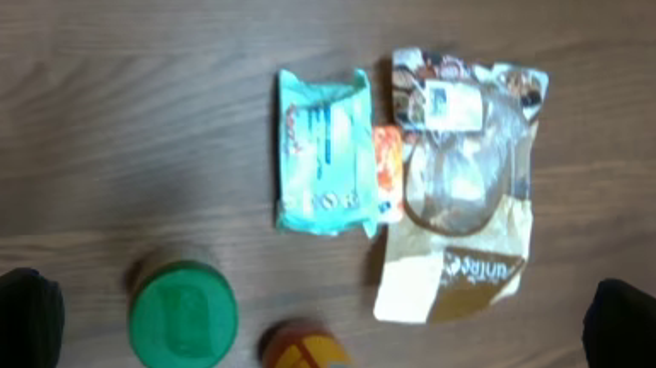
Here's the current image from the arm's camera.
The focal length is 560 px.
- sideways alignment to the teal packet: right 0.5 centimeters
